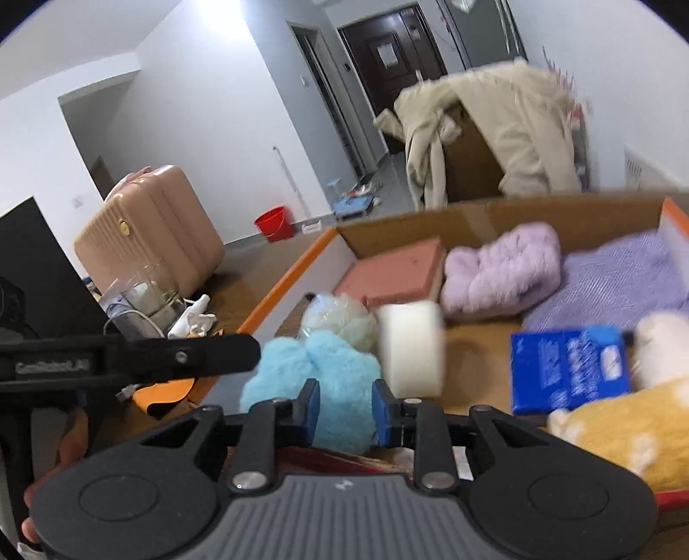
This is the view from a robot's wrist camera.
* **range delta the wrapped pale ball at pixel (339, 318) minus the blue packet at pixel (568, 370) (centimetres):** 7.2
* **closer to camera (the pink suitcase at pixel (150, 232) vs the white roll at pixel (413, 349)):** white roll
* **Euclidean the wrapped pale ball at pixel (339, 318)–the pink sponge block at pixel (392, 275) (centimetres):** 6.9
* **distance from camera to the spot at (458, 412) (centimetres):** 18.6
